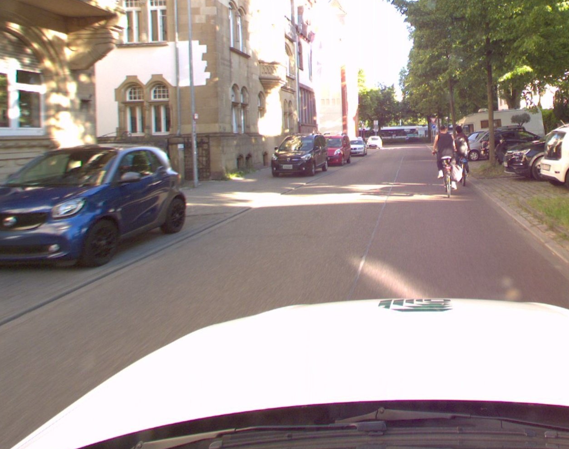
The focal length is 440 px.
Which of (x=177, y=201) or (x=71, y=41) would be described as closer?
(x=177, y=201)

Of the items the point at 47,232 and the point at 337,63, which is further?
the point at 337,63

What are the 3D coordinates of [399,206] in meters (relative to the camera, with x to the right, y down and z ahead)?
(2.38, -0.31, 9.10)

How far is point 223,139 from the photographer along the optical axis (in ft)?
60.3

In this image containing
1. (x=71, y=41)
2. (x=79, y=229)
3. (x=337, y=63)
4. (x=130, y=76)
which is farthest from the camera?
(x=337, y=63)

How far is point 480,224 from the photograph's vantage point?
6.92m

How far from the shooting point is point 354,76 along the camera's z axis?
56.5m

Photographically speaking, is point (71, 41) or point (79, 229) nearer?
point (79, 229)

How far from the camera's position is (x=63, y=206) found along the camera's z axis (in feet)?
21.6

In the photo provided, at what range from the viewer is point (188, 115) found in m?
18.5

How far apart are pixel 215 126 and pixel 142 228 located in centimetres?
1141

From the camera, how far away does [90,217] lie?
21.5ft

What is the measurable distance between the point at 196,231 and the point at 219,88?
10.8 m

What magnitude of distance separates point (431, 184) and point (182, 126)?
34.1 ft

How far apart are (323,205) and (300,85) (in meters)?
22.5

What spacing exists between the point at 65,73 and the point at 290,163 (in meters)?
8.79

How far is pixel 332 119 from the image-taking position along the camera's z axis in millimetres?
52303

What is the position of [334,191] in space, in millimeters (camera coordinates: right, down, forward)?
(1409, -873, 12462)

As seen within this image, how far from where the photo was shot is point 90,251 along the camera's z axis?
6.59m

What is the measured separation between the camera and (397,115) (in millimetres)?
73191

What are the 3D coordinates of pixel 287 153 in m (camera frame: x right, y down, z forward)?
(0.18, -2.86, 18.54)

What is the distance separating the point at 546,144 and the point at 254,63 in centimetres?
1560

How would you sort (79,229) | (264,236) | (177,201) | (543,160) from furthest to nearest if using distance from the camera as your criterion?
(543,160)
(177,201)
(264,236)
(79,229)
